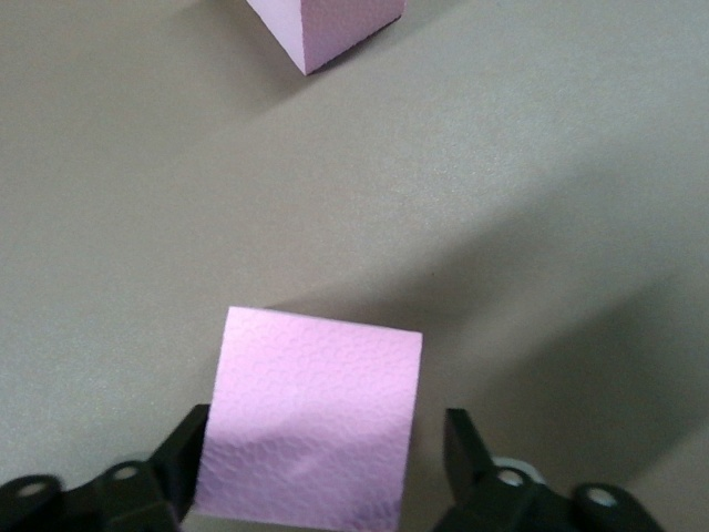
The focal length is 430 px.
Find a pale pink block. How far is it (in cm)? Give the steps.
Position in the image: (308, 427)
Edge pixels: (210, 408), (409, 437)
Size in the image = √((409 - 210)² + (437 - 408)²) = 201 px
Actual size ≈ 5.7 cm
Depth = focal length · actual size / size in the image = 430 · 5.7 / 201 = 12.2 cm
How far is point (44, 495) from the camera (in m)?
0.10
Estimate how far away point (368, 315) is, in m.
0.19
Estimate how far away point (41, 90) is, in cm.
19.0
